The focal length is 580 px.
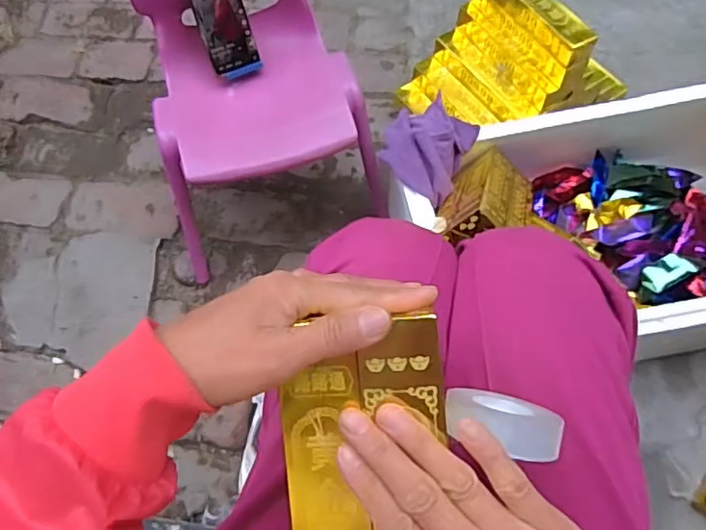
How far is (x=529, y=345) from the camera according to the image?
0.44 m

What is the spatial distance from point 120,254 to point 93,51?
493 millimetres

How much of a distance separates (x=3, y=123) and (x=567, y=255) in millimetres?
1103

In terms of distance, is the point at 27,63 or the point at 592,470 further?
the point at 27,63

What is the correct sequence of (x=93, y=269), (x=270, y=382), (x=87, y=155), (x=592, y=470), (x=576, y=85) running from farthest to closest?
(x=87, y=155), (x=93, y=269), (x=576, y=85), (x=592, y=470), (x=270, y=382)

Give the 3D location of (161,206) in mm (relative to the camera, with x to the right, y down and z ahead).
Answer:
(-353, -109, 1028)

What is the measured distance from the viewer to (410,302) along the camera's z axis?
325mm

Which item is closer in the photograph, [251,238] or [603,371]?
[603,371]

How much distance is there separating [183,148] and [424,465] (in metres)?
0.62

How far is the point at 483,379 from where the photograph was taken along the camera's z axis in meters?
0.45

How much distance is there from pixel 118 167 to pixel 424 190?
2.041 feet

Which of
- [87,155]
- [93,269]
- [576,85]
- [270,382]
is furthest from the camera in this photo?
[87,155]

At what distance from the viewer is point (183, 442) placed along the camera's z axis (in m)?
0.87

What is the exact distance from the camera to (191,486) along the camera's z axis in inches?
33.43

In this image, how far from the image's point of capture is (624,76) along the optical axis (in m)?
1.06

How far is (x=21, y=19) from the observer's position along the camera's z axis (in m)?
1.19

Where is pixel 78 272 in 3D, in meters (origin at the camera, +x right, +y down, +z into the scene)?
(-0.482, 0.012, 0.981)

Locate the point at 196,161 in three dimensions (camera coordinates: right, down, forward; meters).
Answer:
(-0.220, -0.146, 0.784)

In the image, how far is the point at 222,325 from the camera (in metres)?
0.28

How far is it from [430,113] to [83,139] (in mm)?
703

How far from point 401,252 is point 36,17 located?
1.16m

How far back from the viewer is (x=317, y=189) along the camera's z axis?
1037 mm

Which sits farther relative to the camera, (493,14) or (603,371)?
(493,14)
